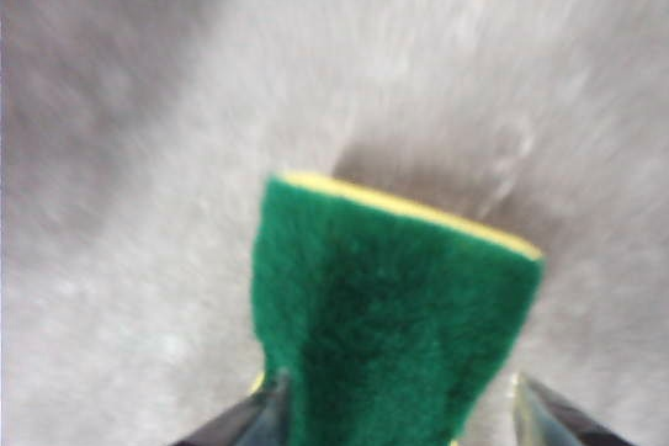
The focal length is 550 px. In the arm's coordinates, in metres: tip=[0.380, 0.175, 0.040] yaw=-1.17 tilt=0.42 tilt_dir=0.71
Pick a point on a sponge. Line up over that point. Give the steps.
Sponge: pixel (389, 301)
Going straight down, the gripper lands at: (403, 389)
Gap right in the image: about -0.004 m
Gap up in the image: about 0.021 m
Image right, in the arm's axes = (cos(yaw), sin(yaw)) = (cos(-1.17), sin(-1.17)) = (0.390, -0.921)
Image up, in the arm's axes = (-sin(yaw), cos(yaw)) = (0.921, 0.390)
Move = gap right * image right + gap up * image up = -0.004 * (0.390, -0.921) + 0.021 * (0.921, 0.390) = (0.018, 0.012) m
Target = tip + move = (0.380, 0.175) + (0.018, 0.012) = (0.398, 0.187) m
Distance to move = sqrt(0.018^2 + 0.012^2) = 0.022 m
Lined up before the move (within 0.02 m)? 0.022 >= 0.02, so no
